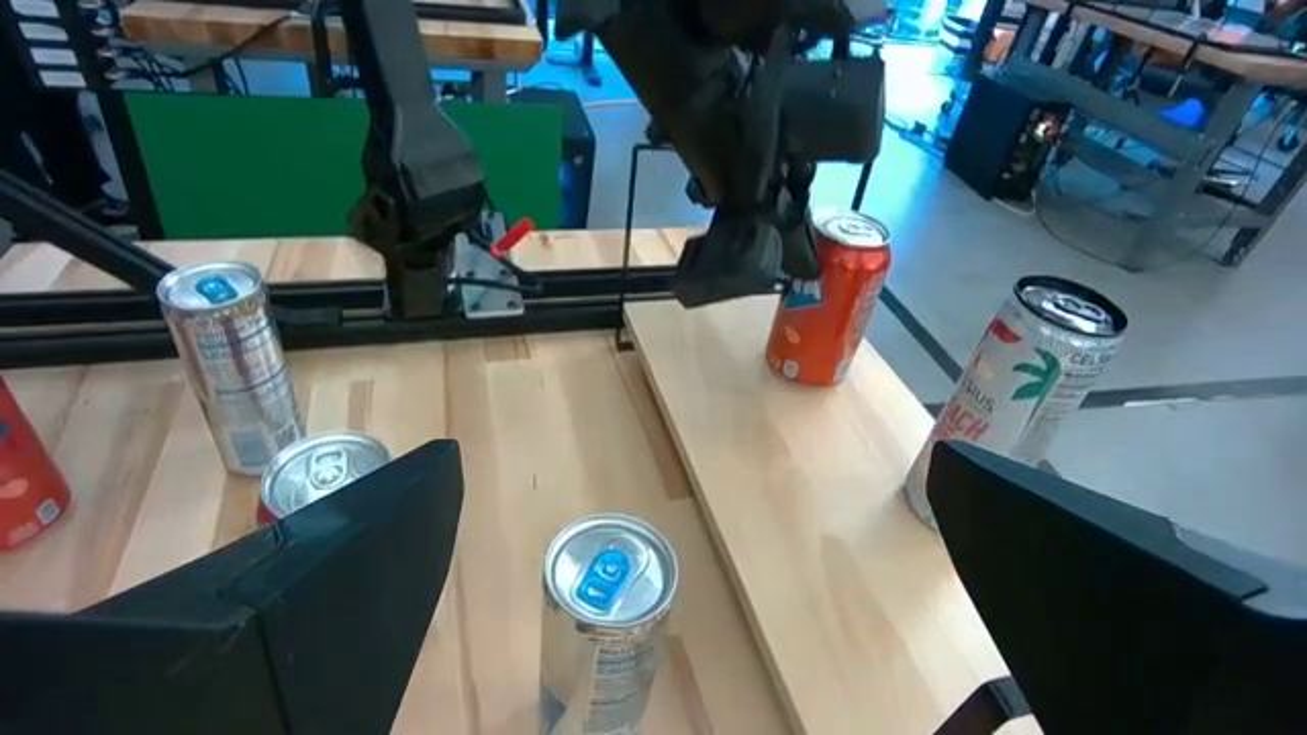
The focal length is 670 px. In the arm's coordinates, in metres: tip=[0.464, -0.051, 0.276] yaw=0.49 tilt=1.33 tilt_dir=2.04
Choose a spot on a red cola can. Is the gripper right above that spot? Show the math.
Red cola can: pixel (33, 488)
Going straight down, the gripper lands: below the picture
Error right in the picture ≈ -0.336 m
Error up in the picture ≈ 0.184 m
Picture right, in the arm's axes = (cos(yaw), sin(yaw)) = (cos(0.49), sin(0.49)) = (0.882, 0.471)
Picture up, in the arm's axes = (-sin(yaw), cos(yaw)) = (-0.471, 0.882)
Move = error right × picture right + error up × picture up = -0.336 × (0.882, 0.471) + 0.184 × (-0.471, 0.882) = (-0.383, 0.004) m
New position = tip + move = (0.464, -0.051) + (-0.383, 0.004) = (0.081, -0.047) m
Distance to move = √((-0.383)² + 0.004²) = 0.383 m
Lined up (within 0.02 m)? 0.383 ≥ 0.02, so no
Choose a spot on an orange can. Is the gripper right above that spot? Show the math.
Orange can: pixel (824, 309)
Going straight down, the gripper lands: below the picture
Error right in the picture ≈ 0.125 m
Error up in the picture ≈ 0.321 m
Picture right, in the arm's axes = (cos(yaw), sin(yaw)) = (cos(0.49), sin(0.49)) = (0.882, 0.471)
Picture up, in the arm's axes = (-sin(yaw), cos(yaw)) = (-0.471, 0.882)
Move = error right × picture right + error up × picture up = 0.125 × (0.882, 0.471) + 0.321 × (-0.471, 0.882) = (-0.041, 0.342) m
New position = tip + move = (0.464, -0.051) + (-0.041, 0.342) = (0.423, 0.291) m
Distance to move = √((-0.041)² + 0.342²) = 0.344 m
Lined up (within 0.02 m)? 0.344 ≥ 0.02, so no
